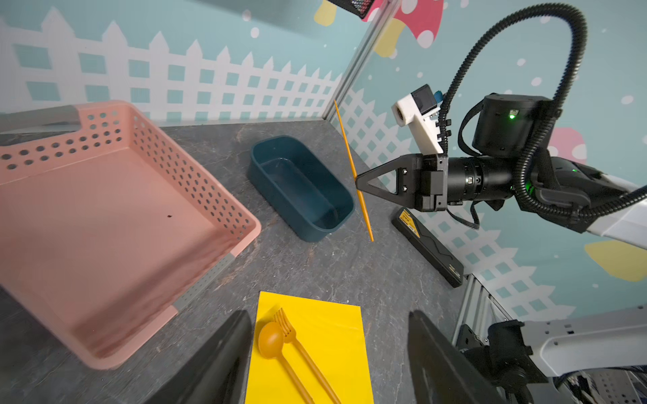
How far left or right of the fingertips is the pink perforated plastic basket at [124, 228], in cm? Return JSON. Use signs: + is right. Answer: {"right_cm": -29.0}
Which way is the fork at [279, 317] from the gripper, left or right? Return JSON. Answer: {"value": "left"}
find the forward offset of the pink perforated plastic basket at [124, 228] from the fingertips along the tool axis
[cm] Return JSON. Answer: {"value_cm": 21.3}
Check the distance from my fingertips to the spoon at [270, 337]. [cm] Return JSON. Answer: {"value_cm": 28.0}
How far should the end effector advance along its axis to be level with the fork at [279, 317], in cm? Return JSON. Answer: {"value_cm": 17.3}
